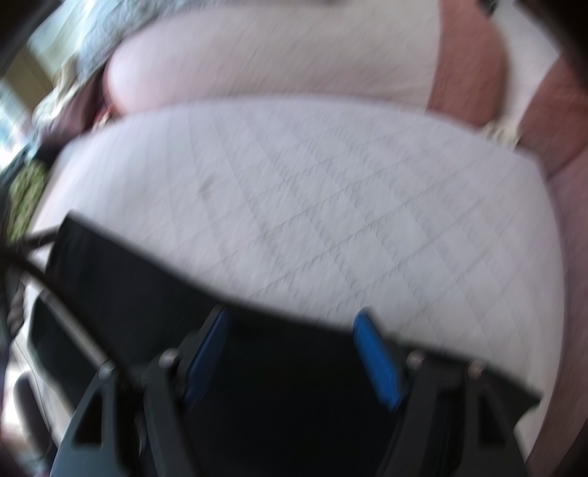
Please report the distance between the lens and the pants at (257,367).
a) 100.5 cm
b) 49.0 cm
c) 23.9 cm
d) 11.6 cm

d

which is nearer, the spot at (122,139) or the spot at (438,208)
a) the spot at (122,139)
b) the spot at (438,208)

b

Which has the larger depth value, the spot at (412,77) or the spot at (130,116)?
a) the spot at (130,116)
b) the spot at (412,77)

a

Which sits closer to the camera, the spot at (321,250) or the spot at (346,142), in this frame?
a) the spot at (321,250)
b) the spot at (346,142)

a

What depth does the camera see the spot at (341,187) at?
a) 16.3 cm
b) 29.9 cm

a

